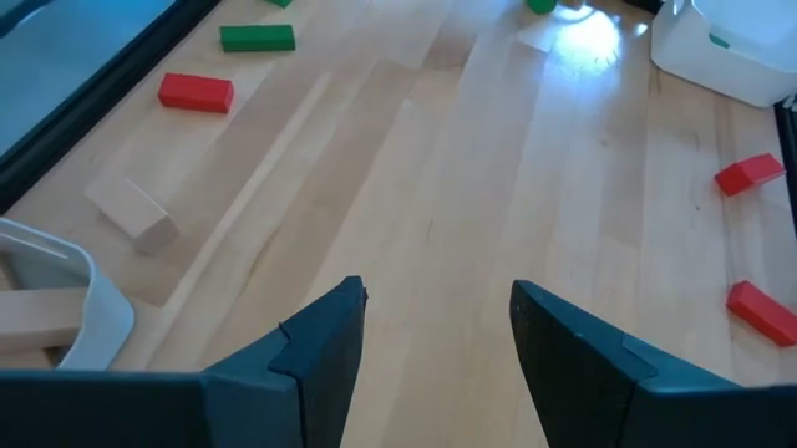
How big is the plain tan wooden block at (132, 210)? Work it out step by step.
Physical size ≈ 6.9 cm
Edges: (101, 178), (165, 244)
Apparent size = sqrt((165 - 101)^2 + (244 - 178)^2) = 92 px
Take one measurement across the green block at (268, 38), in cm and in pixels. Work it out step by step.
Physical size ≈ 7.5 cm
Edges: (221, 38), (294, 38)
Apparent size = 294 - 221 = 73 px
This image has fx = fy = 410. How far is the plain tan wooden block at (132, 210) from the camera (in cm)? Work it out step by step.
Distance = focal length * physical size / apparent size = 410 * 6.9 / 92 = 30.8 cm
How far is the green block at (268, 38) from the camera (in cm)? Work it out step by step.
Distance = focal length * physical size / apparent size = 410 * 7.5 / 73 = 42.1 cm
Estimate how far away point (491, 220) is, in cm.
39.0
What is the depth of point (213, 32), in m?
0.44
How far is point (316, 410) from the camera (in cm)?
6.6
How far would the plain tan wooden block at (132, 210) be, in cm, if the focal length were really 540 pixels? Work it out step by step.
Distance = focal length * physical size / apparent size = 540 * 6.9 / 92 = 40.5 cm
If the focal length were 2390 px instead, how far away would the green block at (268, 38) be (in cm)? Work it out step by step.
Distance = focal length * physical size / apparent size = 2390 * 7.5 / 73 = 245.5 cm
